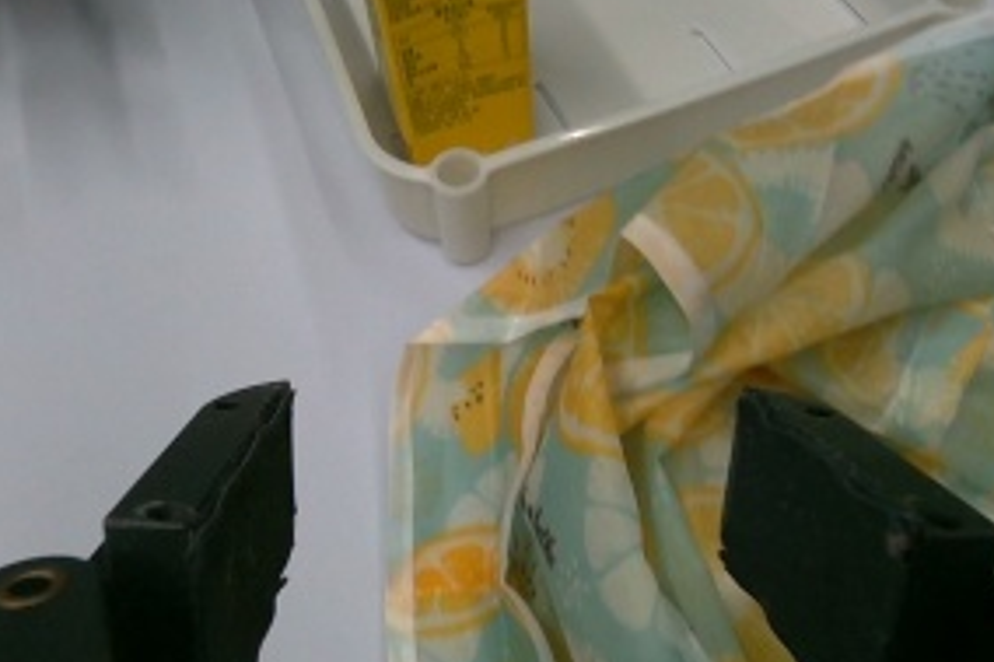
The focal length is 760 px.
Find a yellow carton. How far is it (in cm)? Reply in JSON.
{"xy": [449, 22], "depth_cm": 20.9}
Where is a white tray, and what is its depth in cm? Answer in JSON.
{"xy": [677, 40], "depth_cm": 28.1}
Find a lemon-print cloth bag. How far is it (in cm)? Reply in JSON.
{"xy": [897, 257], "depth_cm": 17.8}
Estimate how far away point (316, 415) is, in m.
0.227
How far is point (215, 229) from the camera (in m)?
0.266
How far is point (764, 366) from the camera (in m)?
0.204
